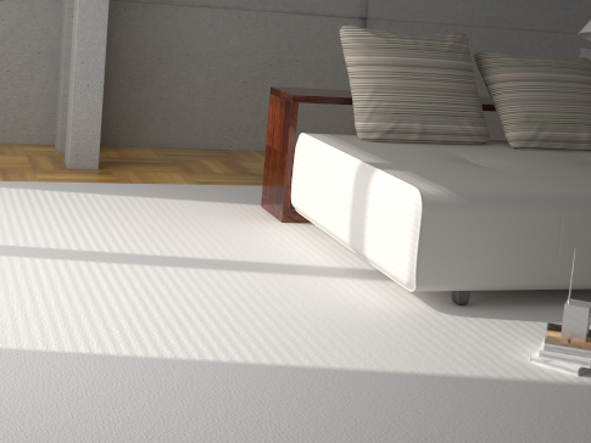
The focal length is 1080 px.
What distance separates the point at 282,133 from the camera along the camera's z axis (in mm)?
6026

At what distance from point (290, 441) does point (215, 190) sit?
363cm

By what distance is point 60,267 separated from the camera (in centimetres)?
479

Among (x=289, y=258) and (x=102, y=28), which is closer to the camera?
(x=289, y=258)

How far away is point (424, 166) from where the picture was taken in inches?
201

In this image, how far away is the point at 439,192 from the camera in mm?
4533

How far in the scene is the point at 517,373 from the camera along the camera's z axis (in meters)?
3.98

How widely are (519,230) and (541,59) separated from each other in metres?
1.94

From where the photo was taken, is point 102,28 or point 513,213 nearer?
point 513,213

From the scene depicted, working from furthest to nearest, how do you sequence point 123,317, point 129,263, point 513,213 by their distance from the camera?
point 129,263
point 513,213
point 123,317

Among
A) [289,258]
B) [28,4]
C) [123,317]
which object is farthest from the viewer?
[28,4]

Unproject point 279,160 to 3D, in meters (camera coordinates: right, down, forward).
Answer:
(-0.09, -0.35, 6.06)

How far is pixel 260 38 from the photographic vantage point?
8.20 meters

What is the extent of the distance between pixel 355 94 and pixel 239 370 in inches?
95.5

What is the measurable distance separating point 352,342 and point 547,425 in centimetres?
87

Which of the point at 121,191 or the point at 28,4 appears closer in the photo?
the point at 121,191

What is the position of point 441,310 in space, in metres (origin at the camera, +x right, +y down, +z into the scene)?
(0.62, 0.37, 4.65)

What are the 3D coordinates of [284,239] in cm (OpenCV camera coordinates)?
(-6, 9, 566)

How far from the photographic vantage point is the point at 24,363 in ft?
12.0

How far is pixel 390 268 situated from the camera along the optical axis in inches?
186

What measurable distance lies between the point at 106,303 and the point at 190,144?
13.1 ft

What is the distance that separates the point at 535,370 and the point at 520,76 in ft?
8.29

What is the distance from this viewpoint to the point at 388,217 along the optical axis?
4.73 meters
